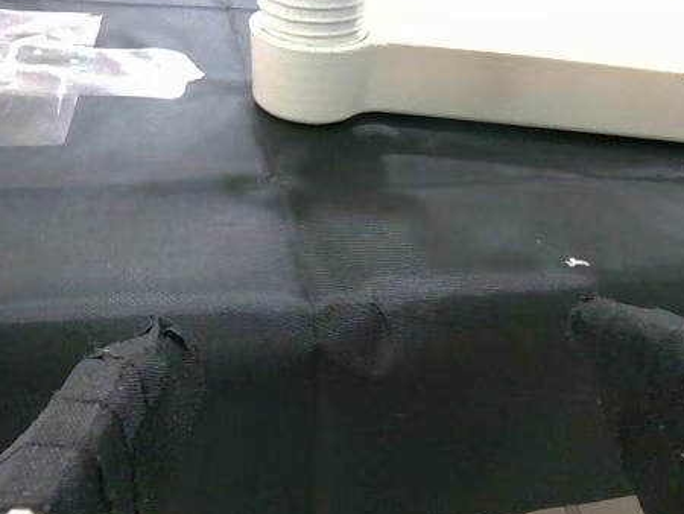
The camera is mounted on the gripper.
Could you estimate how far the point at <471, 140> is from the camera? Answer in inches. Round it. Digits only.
12
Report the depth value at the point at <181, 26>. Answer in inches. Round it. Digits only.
15
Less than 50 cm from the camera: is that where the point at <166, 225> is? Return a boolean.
True
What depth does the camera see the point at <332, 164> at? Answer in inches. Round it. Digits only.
11
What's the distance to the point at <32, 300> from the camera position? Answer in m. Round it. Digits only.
0.19
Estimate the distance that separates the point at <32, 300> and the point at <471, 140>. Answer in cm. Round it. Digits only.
20
